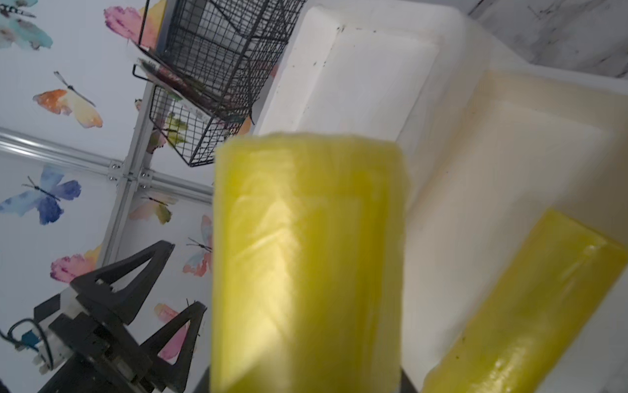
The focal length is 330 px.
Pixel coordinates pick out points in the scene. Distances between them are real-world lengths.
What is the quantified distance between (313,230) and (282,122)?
301 millimetres

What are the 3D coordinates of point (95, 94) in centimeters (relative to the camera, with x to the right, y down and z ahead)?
(-40.1, -17.5, 57.9)

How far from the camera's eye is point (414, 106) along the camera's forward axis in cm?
19.7

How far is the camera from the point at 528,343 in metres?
0.163

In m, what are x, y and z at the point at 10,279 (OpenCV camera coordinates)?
(-0.525, 0.134, 0.550)

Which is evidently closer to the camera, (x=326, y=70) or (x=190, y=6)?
(x=326, y=70)

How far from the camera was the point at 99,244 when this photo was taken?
25.69 inches

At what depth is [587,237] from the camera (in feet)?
0.507

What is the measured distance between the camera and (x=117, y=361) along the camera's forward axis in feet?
0.764

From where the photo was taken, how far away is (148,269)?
25.5 centimetres

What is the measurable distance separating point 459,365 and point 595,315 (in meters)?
0.076

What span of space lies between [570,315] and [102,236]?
2.440 feet

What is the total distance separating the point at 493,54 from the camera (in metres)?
0.185

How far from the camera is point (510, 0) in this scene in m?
0.455

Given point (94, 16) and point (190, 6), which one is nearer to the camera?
point (190, 6)

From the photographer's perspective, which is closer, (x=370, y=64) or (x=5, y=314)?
(x=370, y=64)

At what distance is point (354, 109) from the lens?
10.91 inches

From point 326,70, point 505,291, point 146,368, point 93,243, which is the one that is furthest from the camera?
point 93,243

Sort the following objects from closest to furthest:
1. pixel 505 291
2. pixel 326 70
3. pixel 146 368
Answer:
pixel 505 291 < pixel 146 368 < pixel 326 70

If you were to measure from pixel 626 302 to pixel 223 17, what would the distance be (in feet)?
1.648

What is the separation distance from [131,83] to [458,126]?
57.4 cm

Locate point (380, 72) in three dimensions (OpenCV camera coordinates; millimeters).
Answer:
(51, -90, 258)

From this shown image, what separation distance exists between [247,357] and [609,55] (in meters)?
0.450
